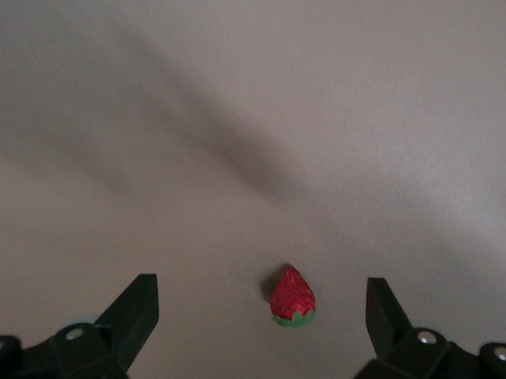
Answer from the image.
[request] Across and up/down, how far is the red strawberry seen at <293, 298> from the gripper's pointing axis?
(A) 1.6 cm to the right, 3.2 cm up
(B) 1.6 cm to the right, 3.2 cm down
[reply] B
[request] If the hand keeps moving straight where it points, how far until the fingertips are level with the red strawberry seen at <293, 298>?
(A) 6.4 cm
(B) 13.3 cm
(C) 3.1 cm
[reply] A
